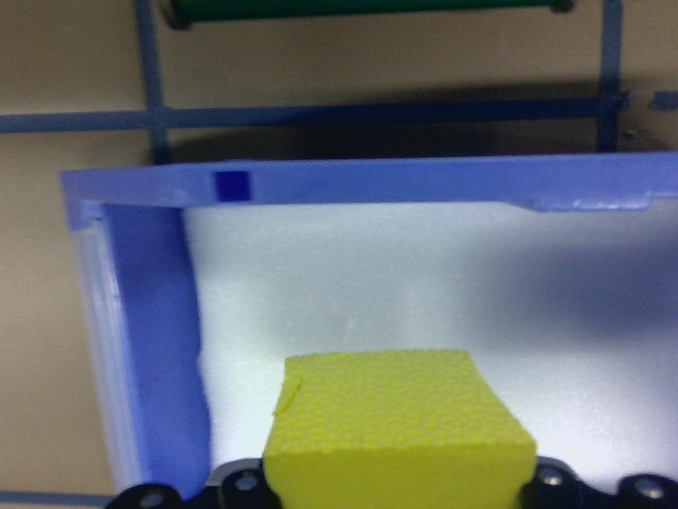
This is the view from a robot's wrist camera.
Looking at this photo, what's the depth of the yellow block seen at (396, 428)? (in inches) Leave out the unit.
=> 4.7
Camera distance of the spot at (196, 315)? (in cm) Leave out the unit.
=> 26.3
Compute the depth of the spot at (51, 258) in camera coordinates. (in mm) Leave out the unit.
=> 287
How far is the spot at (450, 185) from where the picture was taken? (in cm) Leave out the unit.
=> 13.2
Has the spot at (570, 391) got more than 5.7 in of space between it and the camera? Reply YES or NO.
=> YES
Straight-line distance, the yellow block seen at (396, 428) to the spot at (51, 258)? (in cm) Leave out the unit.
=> 25.2
